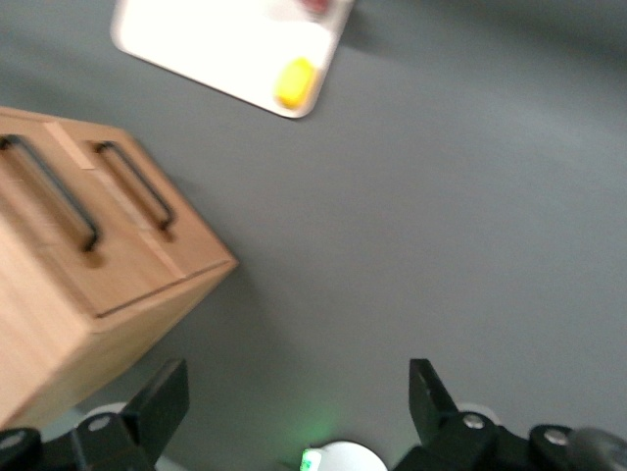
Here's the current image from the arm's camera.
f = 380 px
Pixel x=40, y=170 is 267 mm above the table.
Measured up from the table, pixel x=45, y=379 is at 330 mm.
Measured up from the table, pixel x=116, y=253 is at 227 mm.
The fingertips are 496 mm off the table.
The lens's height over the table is 635 mm.
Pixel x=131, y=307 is 267 mm above the table.
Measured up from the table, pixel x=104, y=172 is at 137 mm.
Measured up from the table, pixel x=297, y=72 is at 37 mm.
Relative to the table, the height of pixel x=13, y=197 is 296 mm.
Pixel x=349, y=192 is 0 mm above the table.
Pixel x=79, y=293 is 313 mm above the table.
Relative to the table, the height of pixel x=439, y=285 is 0 mm.
